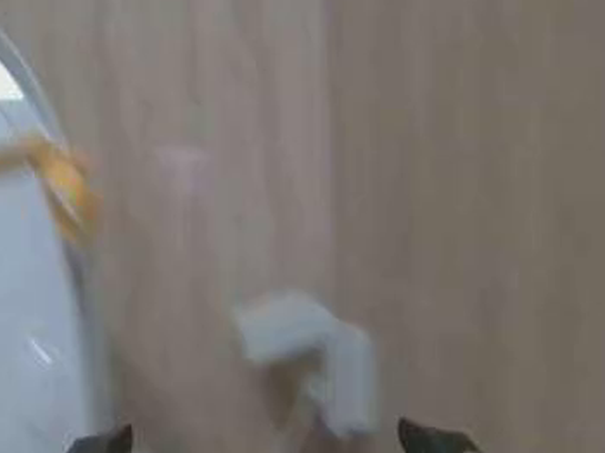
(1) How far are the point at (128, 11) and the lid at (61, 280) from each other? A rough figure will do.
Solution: around 43 cm
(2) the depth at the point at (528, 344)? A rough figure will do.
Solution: around 43 cm
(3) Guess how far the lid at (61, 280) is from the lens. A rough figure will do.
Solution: around 37 cm
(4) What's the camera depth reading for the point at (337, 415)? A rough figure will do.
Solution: around 69 cm
